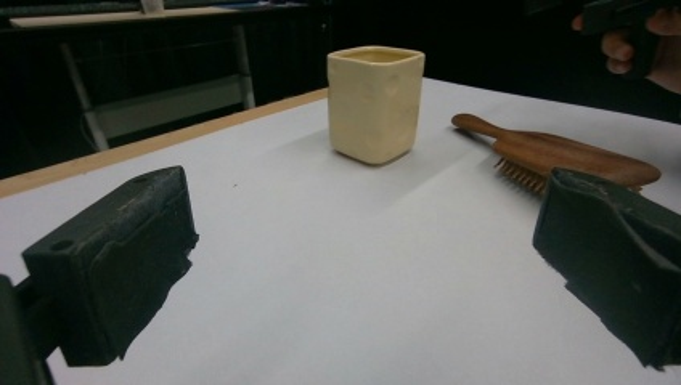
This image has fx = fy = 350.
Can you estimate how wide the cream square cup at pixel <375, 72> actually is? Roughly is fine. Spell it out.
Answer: ten centimetres
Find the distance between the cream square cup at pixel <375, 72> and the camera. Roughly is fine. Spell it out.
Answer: thirty-two centimetres
